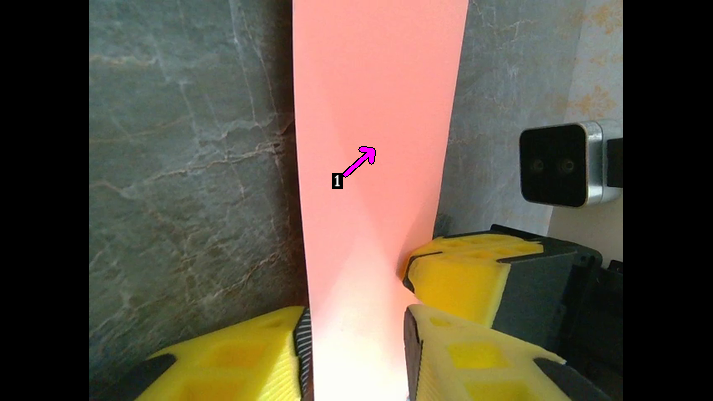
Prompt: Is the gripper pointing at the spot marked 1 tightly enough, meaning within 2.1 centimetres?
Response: nope

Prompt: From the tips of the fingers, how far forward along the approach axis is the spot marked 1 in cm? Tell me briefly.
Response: Close to 4.4 centimetres.

